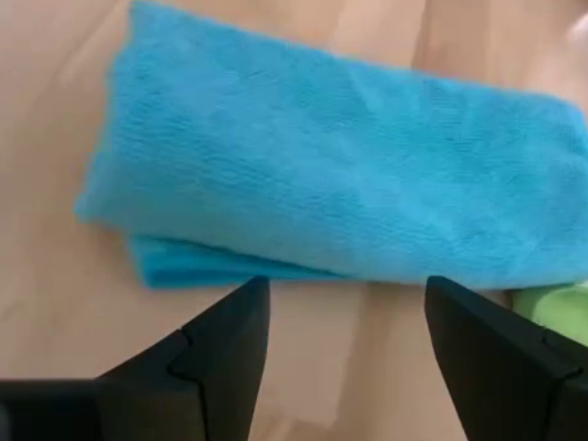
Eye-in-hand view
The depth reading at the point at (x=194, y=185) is 5.0 inches.
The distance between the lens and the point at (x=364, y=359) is 5.8 inches.
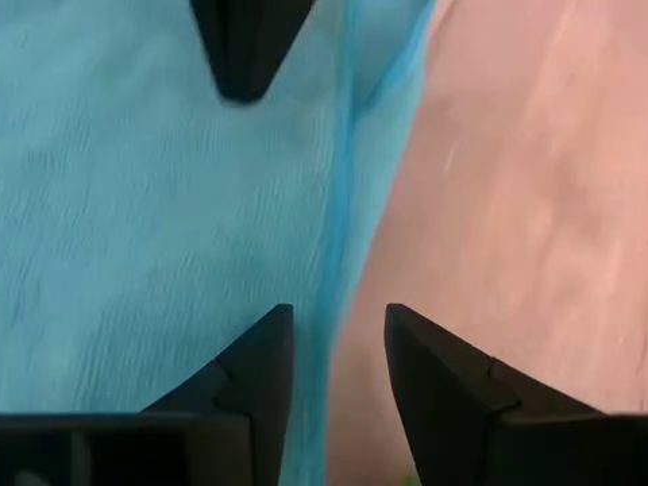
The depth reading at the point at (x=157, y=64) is 6.0 inches.
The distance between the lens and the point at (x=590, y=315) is 5.5 inches.
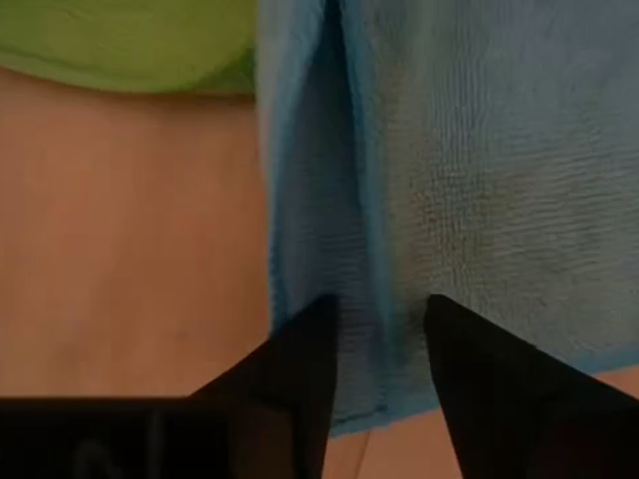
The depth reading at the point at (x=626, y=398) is 2.2 inches.
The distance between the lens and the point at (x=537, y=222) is 4.0 inches.
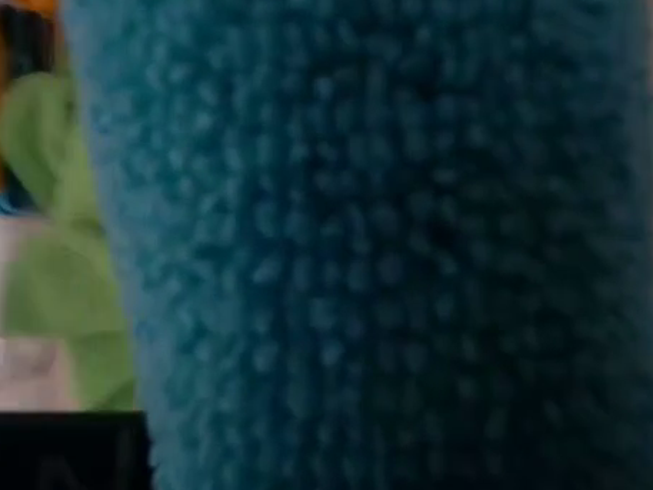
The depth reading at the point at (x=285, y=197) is 2.0 inches.
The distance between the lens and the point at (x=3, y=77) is 9.4 inches.
